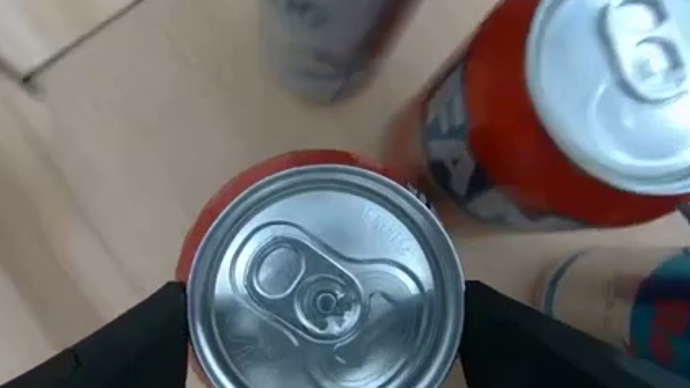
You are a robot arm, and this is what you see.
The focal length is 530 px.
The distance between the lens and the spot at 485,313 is 3.8 inches.
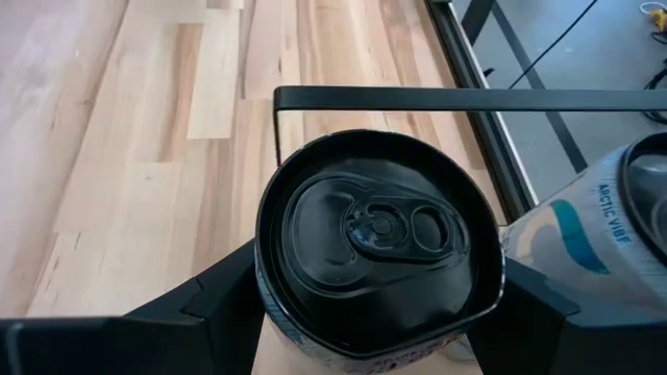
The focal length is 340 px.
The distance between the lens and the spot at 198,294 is 2.6 inches.
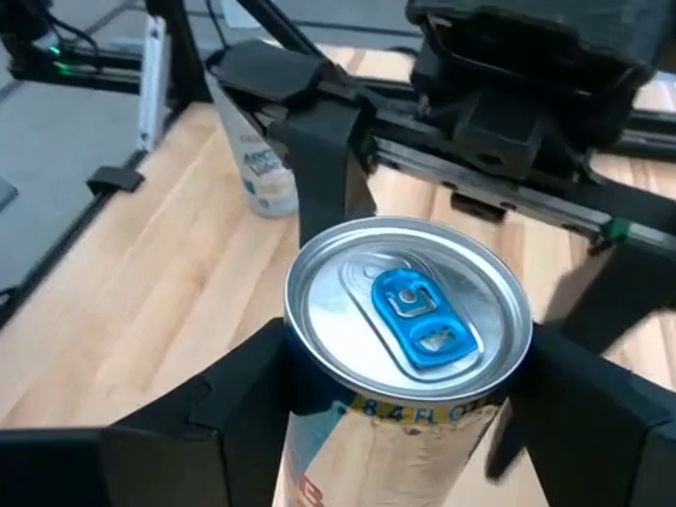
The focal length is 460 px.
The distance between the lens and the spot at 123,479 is 1.6 inches.
